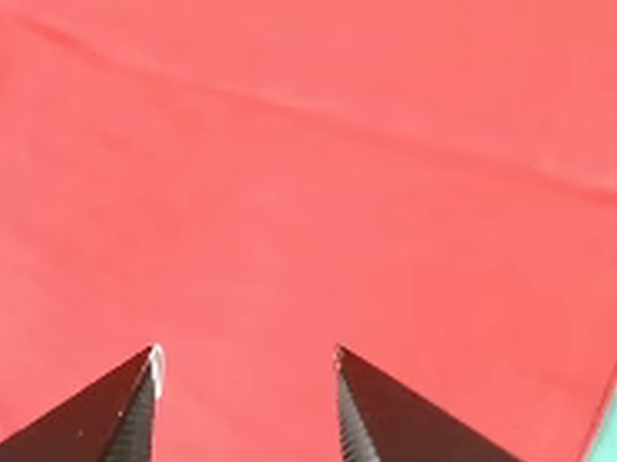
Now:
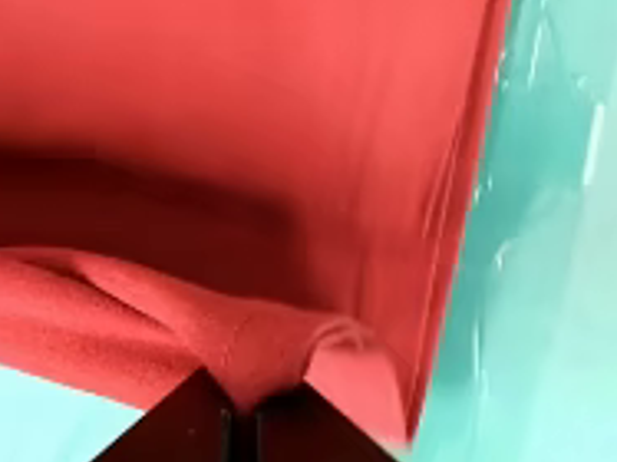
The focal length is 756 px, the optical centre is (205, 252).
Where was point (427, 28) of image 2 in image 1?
out of view
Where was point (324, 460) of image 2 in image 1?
on the gripper
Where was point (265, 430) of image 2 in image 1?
on the gripper
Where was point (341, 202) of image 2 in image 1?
out of view
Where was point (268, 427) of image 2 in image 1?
on the gripper
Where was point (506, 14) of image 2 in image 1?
out of view
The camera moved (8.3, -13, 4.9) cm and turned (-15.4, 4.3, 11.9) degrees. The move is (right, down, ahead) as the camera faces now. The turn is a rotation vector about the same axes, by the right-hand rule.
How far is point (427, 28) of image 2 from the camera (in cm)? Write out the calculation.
Same point in image 1: out of view, so can't triangulate
Estimated depth ≈ 21.1 cm
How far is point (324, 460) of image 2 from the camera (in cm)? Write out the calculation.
Same point in image 1: it moves with the camera, so can't triangulate
Estimated depth ≈ 11.1 cm
